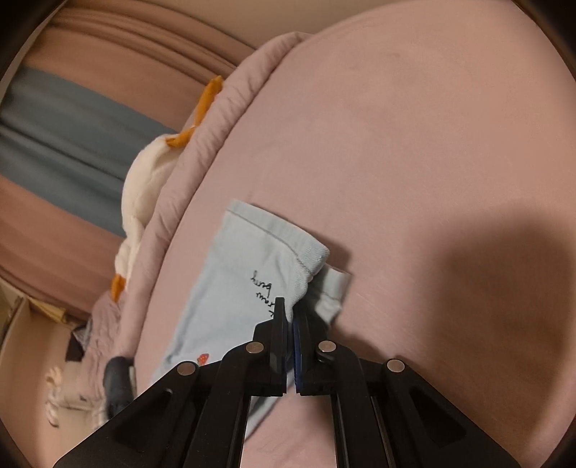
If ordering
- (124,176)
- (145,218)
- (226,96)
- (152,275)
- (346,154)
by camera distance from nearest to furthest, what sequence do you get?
(346,154) < (226,96) < (152,275) < (145,218) < (124,176)

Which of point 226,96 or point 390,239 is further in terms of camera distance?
point 226,96

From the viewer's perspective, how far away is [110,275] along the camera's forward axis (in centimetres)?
120.2

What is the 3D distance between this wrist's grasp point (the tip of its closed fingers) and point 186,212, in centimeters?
44.8

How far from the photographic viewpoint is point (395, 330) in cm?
8.5

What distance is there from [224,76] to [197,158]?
38.95 inches

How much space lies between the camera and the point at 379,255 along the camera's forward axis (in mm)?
102

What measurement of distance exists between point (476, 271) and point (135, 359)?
3.029 ft

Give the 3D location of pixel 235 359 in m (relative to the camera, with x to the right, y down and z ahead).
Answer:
(-0.018, 0.040, 0.068)

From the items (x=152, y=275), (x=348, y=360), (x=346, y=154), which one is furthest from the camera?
(x=152, y=275)

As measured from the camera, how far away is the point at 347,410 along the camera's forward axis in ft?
0.15

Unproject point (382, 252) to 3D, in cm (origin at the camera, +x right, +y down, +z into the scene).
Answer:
(4.7, 0.3, 10.2)

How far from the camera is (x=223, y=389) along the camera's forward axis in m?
0.05

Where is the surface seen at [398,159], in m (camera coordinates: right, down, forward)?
(0.063, -0.049, 0.106)

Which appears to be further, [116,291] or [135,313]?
[116,291]

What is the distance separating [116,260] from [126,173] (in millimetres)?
610

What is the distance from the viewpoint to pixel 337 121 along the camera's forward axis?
15.6cm

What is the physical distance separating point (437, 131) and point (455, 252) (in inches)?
2.76

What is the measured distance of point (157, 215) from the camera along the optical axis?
0.52 m

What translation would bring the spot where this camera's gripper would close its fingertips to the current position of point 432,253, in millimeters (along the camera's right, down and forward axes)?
(63, -33, -46)

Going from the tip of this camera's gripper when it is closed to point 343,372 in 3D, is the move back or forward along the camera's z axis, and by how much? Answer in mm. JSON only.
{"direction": "back", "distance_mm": 67}

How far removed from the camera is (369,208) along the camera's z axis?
0.11 metres

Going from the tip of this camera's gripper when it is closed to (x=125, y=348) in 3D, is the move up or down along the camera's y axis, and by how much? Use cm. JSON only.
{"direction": "down", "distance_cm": 34.2}

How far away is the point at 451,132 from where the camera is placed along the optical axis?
8.4 cm

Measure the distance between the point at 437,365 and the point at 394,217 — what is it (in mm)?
74

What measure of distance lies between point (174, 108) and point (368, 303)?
1.44m
